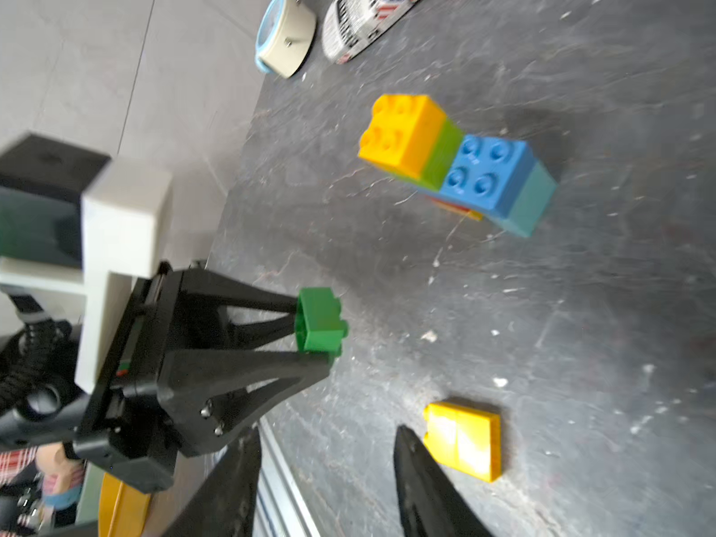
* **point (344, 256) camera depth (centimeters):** 30
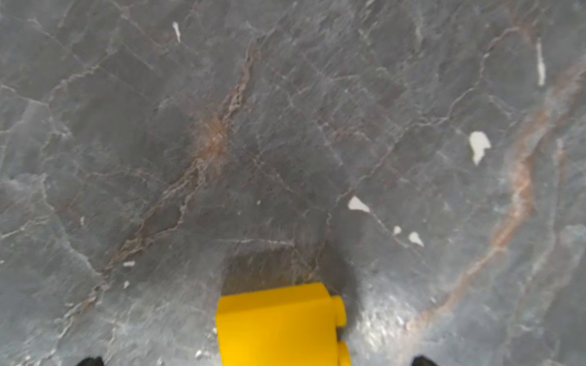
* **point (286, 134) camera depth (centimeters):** 11
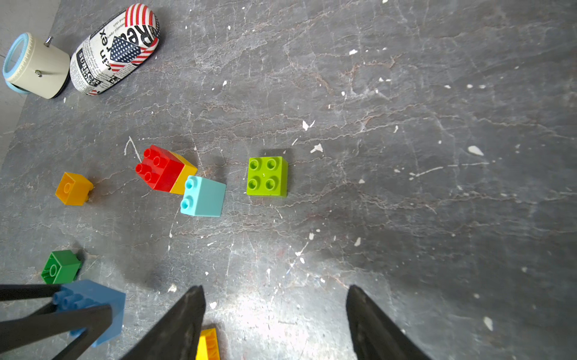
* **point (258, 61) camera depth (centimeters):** 22
